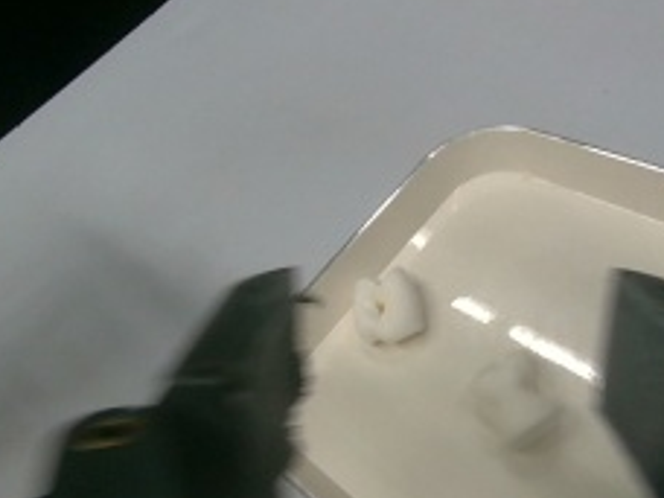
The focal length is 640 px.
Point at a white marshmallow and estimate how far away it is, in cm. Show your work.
Location: (388, 304)
Edges: (353, 321), (421, 296)
Apparent size = sqrt((421 - 353)^2 + (321 - 296)^2) = 72 px
True size: about 2.6 cm
Distance = focal length * true size / apparent size = 640 * 2.6 / 72 = 23.1 cm
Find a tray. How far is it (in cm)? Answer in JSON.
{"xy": [525, 211], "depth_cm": 23.6}
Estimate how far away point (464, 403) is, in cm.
20.0
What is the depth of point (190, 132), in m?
0.35
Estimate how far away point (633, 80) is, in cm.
25.9
